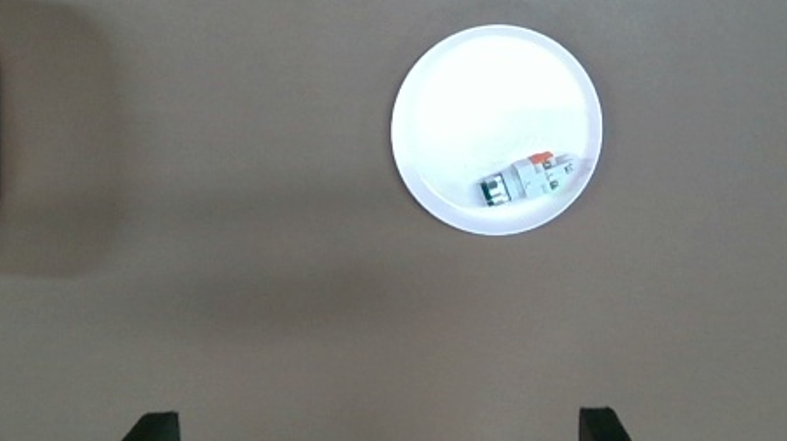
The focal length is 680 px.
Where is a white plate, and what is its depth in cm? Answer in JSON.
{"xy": [465, 96], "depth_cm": 60.0}
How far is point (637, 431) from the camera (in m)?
0.649
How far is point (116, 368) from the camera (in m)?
0.653
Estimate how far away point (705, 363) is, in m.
0.637
